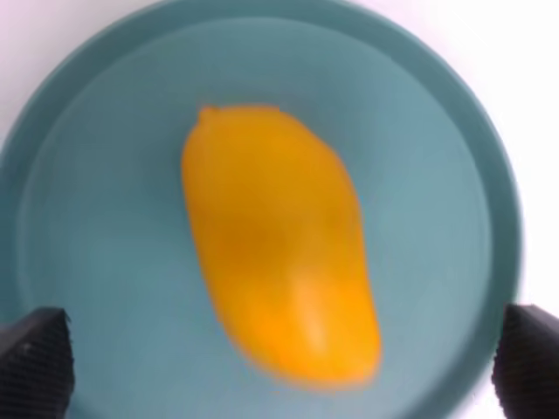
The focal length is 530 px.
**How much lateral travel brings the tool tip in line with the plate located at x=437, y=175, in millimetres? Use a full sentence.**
The arm's lateral step to align the jaws with the plate located at x=437, y=175 is 73 millimetres right.

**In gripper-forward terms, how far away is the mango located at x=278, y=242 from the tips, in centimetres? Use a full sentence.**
In the gripper's forward direction, the gap from the tips to the mango located at x=278, y=242 measures 6.6 centimetres.

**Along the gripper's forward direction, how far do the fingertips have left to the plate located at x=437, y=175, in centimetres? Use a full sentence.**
Ignoring sideways offset, the plate located at x=437, y=175 is ahead of the fingertips along the gripper's axis by 13.2 centimetres.

